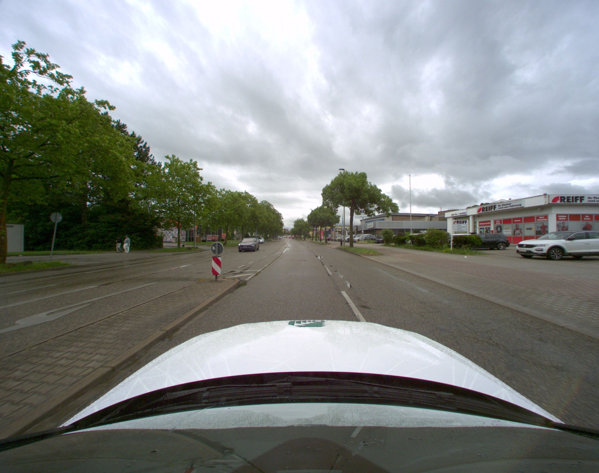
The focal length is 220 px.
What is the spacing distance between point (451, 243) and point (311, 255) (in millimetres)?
12881

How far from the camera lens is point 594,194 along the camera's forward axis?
1989cm

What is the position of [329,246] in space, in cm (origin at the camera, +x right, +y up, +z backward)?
(419, -175, -3690)

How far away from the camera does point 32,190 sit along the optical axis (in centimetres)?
1271

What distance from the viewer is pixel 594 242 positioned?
11385 millimetres

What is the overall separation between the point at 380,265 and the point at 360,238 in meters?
32.8

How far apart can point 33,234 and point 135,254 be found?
45.0 feet

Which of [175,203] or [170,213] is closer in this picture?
[170,213]

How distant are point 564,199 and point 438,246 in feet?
39.4

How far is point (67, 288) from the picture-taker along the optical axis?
7463 millimetres

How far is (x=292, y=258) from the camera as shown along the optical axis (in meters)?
17.1

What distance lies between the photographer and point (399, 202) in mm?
21723

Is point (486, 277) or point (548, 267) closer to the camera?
point (486, 277)

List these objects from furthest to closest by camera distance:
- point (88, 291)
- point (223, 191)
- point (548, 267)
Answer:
point (223, 191) > point (548, 267) > point (88, 291)

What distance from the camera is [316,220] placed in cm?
4410

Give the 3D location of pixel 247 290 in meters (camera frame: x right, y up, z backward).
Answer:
(-1.75, -1.68, -6.91)

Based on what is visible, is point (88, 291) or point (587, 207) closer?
point (88, 291)

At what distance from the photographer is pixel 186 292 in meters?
6.16

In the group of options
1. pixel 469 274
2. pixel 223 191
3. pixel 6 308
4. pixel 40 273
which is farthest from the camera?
pixel 223 191

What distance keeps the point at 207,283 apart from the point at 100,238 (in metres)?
27.8

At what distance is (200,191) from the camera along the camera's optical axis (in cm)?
2691

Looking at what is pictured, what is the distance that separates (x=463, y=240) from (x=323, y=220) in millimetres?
26757

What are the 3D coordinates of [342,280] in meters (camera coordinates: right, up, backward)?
(1.42, -1.64, -8.25)
